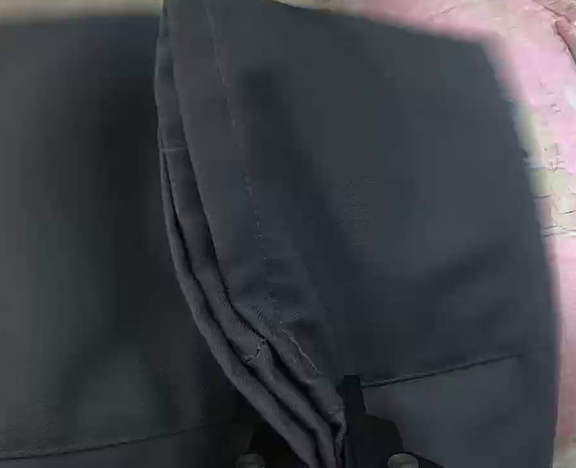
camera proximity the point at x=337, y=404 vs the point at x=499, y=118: the point at x=337, y=404
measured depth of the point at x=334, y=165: 14 cm
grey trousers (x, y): x=2, y=235
